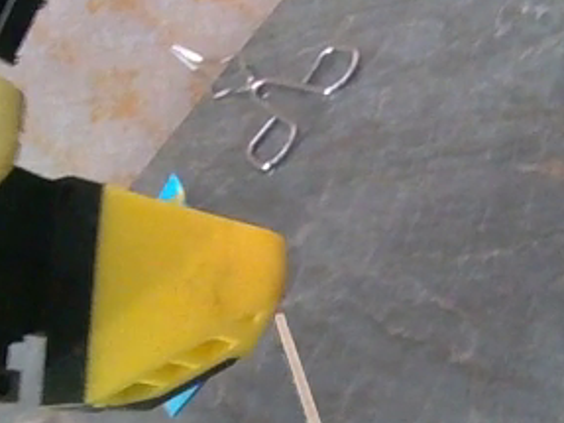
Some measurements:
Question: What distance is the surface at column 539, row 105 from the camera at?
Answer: 38.5 cm

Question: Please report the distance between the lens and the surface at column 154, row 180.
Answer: 63.1 cm

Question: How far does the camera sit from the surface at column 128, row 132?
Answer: 72.1 cm

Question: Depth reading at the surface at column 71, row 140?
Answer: 69.9 cm

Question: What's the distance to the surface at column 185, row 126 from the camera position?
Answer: 64.8 cm

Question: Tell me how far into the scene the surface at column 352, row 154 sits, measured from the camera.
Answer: 46.9 cm

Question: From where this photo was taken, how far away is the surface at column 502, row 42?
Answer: 43.6 cm

